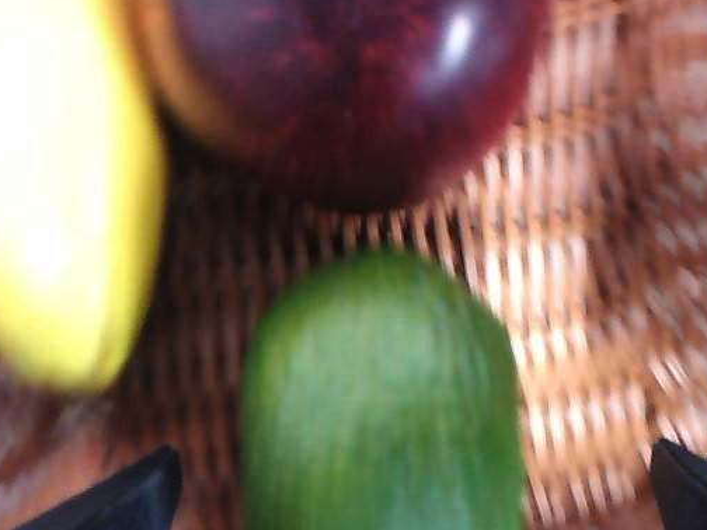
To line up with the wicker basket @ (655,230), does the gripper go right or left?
right

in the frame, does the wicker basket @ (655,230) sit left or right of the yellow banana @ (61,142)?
right

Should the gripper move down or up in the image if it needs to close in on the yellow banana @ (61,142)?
up

